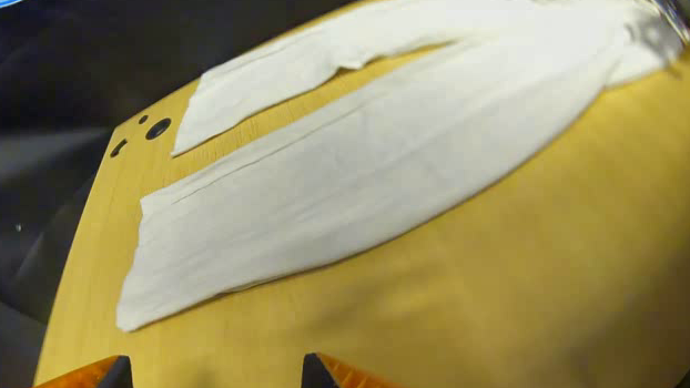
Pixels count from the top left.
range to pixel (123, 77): 51.2 cm
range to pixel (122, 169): 47.5 cm
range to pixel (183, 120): 50.2 cm
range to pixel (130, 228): 37.0 cm
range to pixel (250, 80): 51.1 cm
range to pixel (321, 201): 31.0 cm
